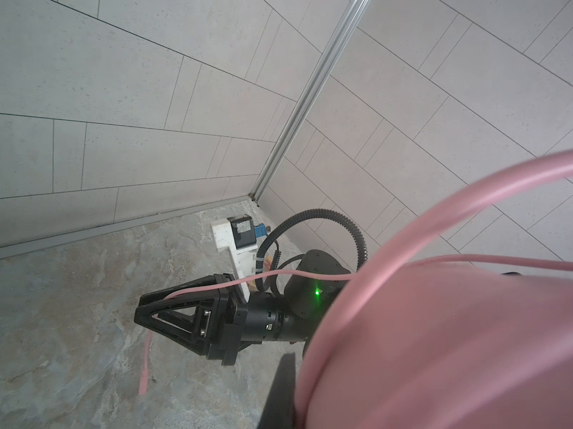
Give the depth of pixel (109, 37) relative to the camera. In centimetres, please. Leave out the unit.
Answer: 34.0
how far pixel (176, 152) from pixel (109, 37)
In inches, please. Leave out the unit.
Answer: 8.8
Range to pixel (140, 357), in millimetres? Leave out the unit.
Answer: 362
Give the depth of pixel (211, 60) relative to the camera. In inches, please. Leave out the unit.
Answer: 18.3
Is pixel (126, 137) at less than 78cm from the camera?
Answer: yes
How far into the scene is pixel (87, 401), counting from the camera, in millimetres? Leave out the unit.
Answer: 302
